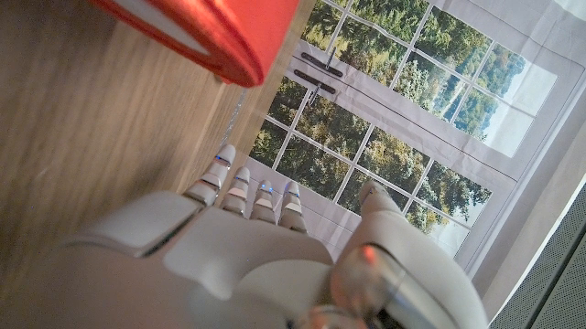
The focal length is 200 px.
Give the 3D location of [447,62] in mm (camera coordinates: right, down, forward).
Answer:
(417, -279, 564)

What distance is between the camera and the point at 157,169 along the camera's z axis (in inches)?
7.25

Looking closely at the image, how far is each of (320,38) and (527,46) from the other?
566 mm

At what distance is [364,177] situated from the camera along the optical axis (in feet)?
1.929

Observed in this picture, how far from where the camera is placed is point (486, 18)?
55.3 cm

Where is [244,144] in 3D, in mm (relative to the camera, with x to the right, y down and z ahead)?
(-121, -58, 477)

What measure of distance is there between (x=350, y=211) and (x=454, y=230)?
319 mm

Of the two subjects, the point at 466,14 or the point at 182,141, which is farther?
the point at 466,14

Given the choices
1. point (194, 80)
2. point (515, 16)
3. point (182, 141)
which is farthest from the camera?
point (515, 16)

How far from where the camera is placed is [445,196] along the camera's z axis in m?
0.598

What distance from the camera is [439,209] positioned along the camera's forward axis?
602 mm

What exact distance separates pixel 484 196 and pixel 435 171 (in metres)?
0.165

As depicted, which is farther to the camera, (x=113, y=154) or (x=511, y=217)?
(x=511, y=217)

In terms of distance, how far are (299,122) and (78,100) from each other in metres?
0.501

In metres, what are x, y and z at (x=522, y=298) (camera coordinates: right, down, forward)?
(1.148, 0.597, 1.038)

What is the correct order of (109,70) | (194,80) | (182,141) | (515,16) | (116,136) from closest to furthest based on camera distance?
(109,70) → (116,136) → (194,80) → (182,141) → (515,16)

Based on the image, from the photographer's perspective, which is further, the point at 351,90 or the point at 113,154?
the point at 351,90

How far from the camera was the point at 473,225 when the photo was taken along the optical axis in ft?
1.990

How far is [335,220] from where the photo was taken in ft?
1.967

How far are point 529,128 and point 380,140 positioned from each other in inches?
16.67

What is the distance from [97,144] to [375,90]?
59.2 cm

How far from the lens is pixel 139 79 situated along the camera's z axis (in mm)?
125

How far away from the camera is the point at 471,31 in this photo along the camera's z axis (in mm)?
557
